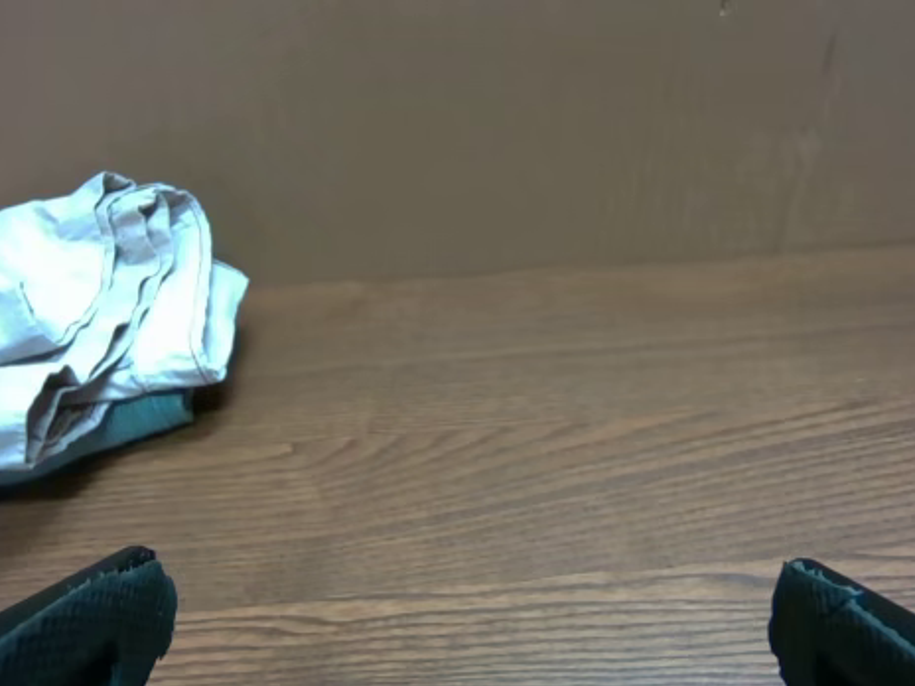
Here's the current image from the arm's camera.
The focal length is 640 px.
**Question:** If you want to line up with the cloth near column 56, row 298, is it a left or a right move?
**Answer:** Left.

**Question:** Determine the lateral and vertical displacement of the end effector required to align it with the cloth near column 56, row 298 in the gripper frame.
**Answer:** Left: 0.264 m and down: 0.072 m.

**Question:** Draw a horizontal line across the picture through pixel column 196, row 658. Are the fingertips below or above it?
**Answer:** Above.

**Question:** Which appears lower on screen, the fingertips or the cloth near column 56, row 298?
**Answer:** The fingertips.

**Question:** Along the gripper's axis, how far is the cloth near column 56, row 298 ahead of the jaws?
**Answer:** ~0.307 m.

